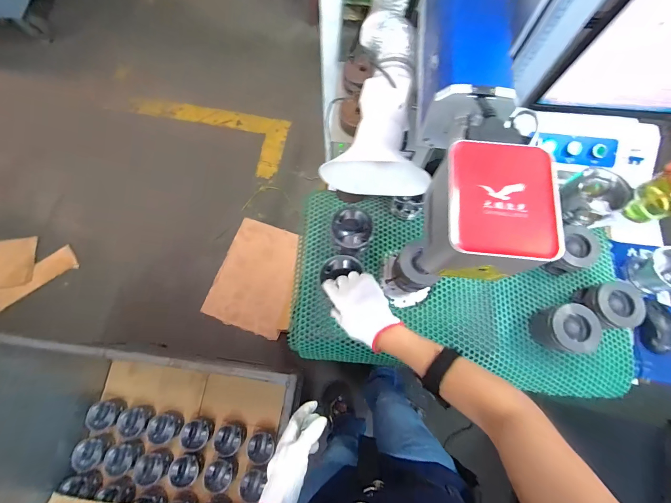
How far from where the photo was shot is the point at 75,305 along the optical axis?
1505 mm

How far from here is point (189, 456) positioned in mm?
1029

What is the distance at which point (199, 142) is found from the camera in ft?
5.732

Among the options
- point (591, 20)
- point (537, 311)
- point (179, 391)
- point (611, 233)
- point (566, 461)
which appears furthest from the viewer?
point (179, 391)

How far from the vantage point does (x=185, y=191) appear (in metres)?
1.723

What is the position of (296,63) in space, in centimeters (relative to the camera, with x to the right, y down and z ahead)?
(-25.5, -123.3, 204.7)

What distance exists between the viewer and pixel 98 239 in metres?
1.608

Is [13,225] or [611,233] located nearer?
[611,233]

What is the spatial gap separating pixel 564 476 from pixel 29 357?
1.089 m

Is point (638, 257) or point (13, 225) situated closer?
point (638, 257)

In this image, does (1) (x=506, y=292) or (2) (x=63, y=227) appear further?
(2) (x=63, y=227)

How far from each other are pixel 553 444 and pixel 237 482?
104.9 cm

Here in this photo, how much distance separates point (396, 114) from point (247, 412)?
1.094 meters

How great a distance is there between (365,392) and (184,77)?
215.4cm

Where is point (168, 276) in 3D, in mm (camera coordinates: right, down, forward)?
(-894, 134, 1670)

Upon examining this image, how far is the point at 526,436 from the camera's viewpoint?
0.344 meters

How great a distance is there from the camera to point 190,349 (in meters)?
1.633

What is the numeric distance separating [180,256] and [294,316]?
128.9cm

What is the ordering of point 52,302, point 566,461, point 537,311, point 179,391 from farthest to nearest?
point 52,302 > point 179,391 > point 537,311 > point 566,461

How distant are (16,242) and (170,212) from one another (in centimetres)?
69.1

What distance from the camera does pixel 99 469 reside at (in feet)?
3.329

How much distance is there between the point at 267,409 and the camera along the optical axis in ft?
3.707

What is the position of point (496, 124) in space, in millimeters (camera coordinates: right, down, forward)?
(176, -139, 341)
